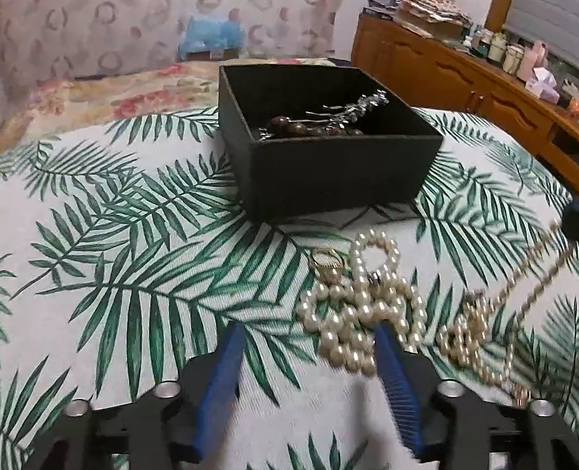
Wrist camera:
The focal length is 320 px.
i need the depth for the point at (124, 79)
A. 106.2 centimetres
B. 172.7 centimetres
A. 106.2 centimetres
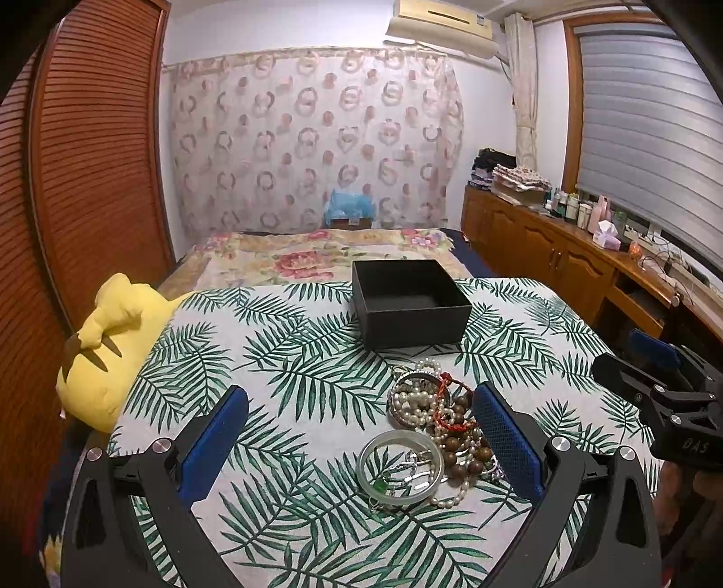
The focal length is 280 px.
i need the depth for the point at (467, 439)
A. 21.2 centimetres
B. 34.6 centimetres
A. 21.2 centimetres
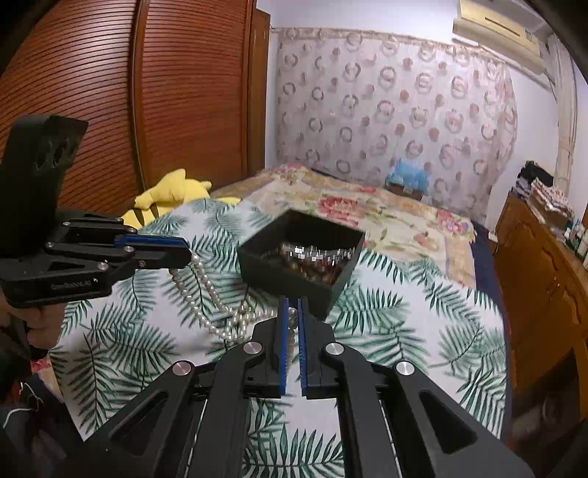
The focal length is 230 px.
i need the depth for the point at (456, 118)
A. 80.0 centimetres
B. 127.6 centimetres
B. 127.6 centimetres
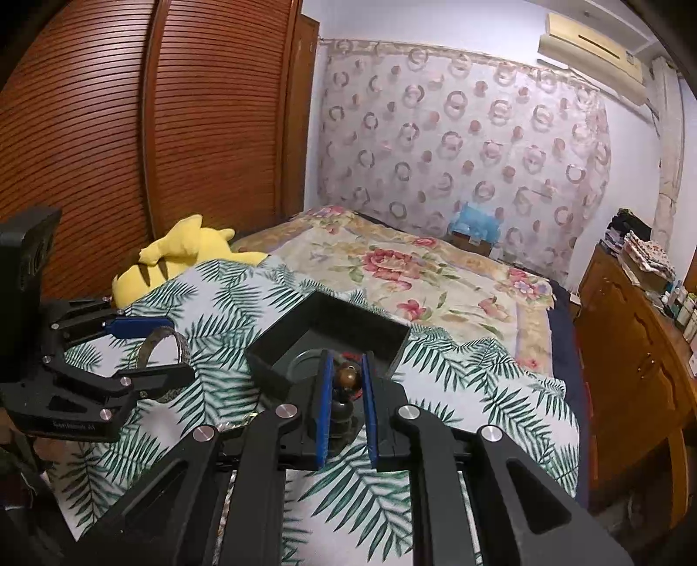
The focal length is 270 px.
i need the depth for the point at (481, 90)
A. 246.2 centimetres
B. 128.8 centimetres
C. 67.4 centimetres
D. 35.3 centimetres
B. 128.8 centimetres
